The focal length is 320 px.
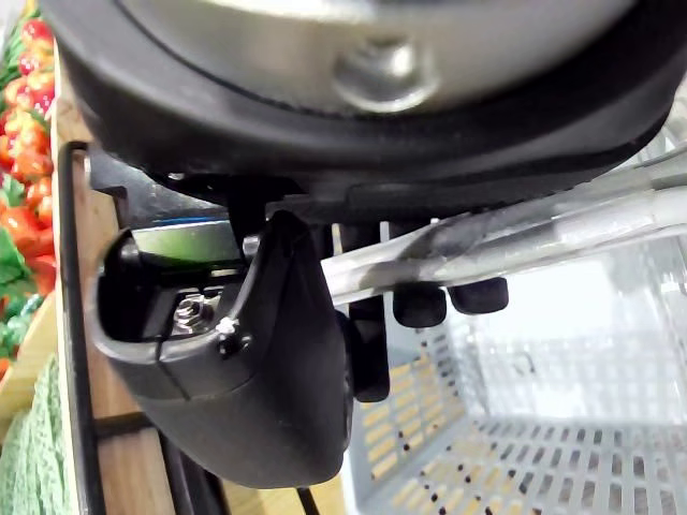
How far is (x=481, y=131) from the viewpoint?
48mm

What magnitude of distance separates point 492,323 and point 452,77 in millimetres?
332

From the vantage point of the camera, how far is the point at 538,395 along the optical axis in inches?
11.78

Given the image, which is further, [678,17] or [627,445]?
[627,445]

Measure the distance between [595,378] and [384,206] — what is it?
0.31 metres

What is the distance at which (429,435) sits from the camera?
308 mm

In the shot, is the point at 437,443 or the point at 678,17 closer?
the point at 678,17

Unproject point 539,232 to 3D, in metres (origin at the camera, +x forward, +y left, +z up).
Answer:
(0.080, -0.047, 0.008)

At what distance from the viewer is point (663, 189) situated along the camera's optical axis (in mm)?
71

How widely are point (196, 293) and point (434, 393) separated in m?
0.32

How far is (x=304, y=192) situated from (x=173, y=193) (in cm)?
2.5

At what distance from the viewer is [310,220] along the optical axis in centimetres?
8.1

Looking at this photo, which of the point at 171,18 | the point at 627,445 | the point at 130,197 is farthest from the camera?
the point at 627,445

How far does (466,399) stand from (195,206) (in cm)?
36.5

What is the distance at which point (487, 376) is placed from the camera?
1.123ft

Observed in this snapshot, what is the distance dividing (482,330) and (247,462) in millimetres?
331

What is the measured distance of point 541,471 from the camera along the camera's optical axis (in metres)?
0.25

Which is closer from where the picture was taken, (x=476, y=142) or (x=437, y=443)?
(x=476, y=142)

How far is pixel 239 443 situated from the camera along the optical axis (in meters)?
0.06

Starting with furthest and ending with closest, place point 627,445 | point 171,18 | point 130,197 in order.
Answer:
point 627,445
point 130,197
point 171,18

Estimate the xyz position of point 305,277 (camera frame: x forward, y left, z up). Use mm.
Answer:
(64, 9, -3)

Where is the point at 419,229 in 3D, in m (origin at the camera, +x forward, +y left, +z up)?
(0.098, -0.021, 0.010)

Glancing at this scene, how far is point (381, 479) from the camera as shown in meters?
0.26
